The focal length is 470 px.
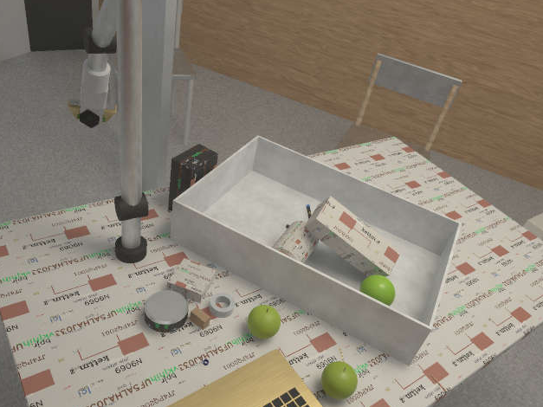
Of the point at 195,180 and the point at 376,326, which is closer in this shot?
the point at 376,326

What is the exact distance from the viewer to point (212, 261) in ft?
3.544

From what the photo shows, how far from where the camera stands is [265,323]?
0.905 m

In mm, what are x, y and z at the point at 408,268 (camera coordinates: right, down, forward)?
(349, 167, 1188)

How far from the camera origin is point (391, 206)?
1249mm

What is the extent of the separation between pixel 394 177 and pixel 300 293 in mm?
696

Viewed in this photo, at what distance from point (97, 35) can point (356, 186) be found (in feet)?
2.389

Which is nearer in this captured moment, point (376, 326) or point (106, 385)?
point (106, 385)

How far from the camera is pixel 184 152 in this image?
1136 mm

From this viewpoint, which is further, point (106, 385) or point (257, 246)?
point (257, 246)

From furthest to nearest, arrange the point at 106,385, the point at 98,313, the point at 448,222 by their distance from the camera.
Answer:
the point at 448,222 > the point at 98,313 > the point at 106,385

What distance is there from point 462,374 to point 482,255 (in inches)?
17.12

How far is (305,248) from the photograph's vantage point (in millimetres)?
1073

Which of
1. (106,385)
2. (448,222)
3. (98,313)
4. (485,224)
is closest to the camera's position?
(106,385)

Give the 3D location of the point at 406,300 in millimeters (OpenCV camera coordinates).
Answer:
(318, 228, 1100)

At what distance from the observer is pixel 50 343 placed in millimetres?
848

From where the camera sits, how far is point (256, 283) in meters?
1.048

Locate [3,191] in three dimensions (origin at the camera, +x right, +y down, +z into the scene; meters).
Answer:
(-1.290, -0.056, 2.250)

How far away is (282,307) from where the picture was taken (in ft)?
3.329

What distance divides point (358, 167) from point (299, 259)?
600 mm

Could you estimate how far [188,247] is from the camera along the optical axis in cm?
109.6

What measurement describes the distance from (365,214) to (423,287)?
0.858 ft

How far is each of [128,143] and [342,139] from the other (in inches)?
63.14
